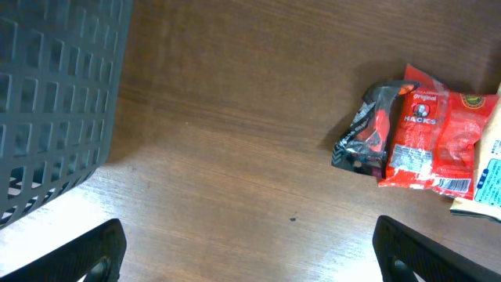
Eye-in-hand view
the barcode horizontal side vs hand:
right
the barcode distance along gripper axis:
19 cm
